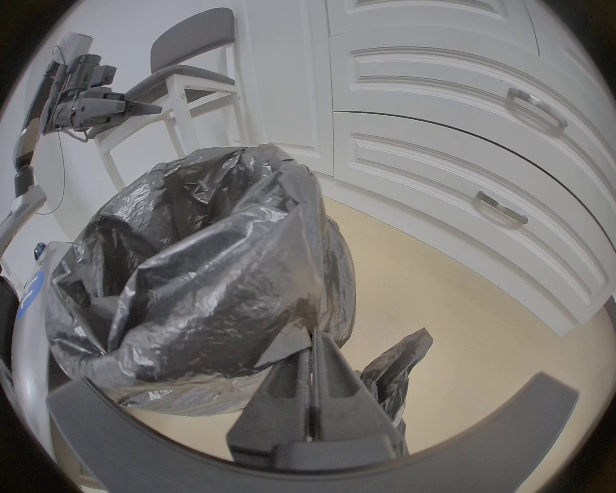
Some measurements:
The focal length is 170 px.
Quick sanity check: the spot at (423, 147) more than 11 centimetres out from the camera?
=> yes
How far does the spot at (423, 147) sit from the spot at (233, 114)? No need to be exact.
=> approximately 84 centimetres
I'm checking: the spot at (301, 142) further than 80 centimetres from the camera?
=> no
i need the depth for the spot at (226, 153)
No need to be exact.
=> approximately 15 centimetres
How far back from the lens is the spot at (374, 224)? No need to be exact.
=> approximately 43 centimetres
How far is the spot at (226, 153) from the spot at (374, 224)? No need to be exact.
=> approximately 38 centimetres
